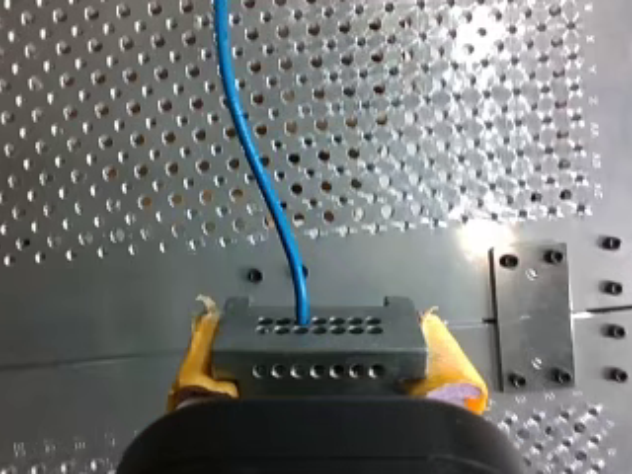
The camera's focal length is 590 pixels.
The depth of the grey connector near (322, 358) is 10.8 cm.
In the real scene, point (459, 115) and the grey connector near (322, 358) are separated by 32.2 cm, point to point.
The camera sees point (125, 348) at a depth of 39.2 cm.
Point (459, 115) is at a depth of 39.9 cm.
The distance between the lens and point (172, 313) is 39.3 cm.
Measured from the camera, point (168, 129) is 38.8 cm away.
